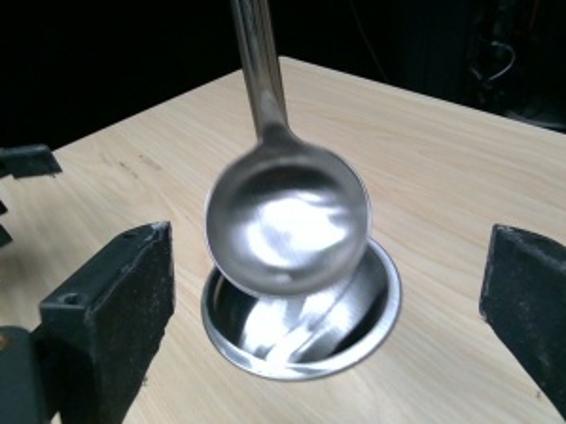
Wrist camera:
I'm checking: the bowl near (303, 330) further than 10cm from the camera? Yes.
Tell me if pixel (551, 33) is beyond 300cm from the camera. No.
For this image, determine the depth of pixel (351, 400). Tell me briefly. Estimated at 24.2cm.
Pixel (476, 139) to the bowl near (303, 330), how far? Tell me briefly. 29.2cm
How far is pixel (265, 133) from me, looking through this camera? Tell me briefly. Pixel (265, 133) sits about 22.1cm away.
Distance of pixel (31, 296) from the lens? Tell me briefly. 34.6cm.
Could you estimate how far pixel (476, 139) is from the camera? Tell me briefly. It's about 43.3cm away.
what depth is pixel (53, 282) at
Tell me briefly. It's about 35.4cm away.
